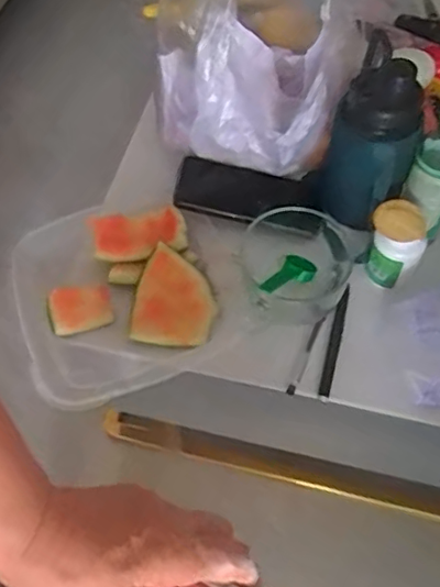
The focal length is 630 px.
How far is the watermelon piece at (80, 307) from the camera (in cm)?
61.9
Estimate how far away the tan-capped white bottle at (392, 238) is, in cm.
61.4
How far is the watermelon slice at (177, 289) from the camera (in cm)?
61.4
